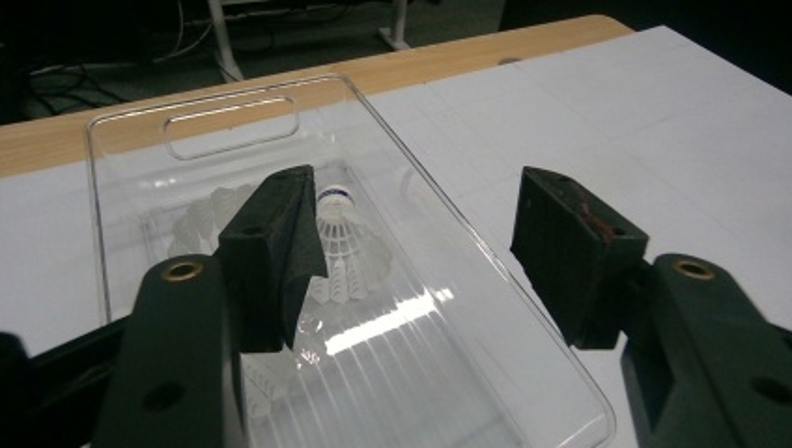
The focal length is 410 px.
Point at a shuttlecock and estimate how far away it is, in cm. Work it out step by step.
Pixel: (353, 245)
Endpoints: (347, 300), (356, 207)
Size in pixels = √((356 − 347)² + (300 − 207)²) = 93 px
True size ≈ 6.3 cm
Depth = focal length × true size / size in pixels = 410 × 6.3 / 93 = 27.8 cm
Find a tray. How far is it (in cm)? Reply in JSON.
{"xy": [430, 363], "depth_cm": 23.1}
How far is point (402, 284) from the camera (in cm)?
26.2
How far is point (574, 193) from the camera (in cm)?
9.7
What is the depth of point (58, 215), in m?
0.272
